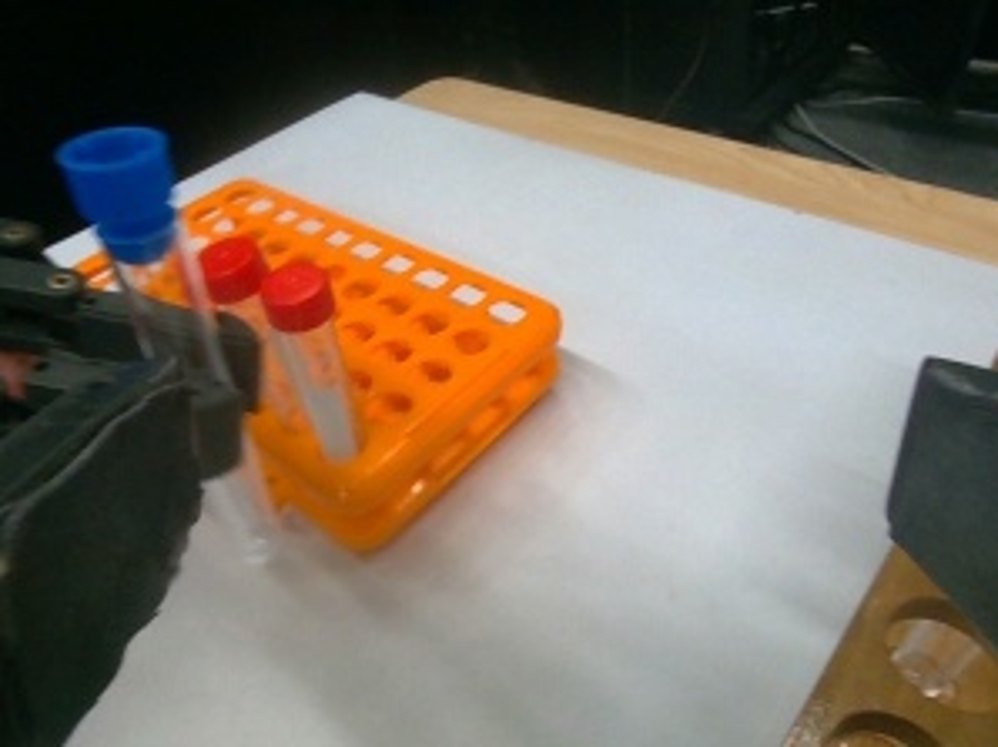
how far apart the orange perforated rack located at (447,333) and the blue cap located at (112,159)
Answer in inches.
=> They're about 7.3 inches apart.
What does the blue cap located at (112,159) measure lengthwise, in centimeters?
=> around 2.3 centimeters
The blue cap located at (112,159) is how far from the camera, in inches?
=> 4.8 inches, roughly.
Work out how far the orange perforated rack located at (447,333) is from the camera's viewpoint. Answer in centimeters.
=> Somewhere near 29.7 centimeters.
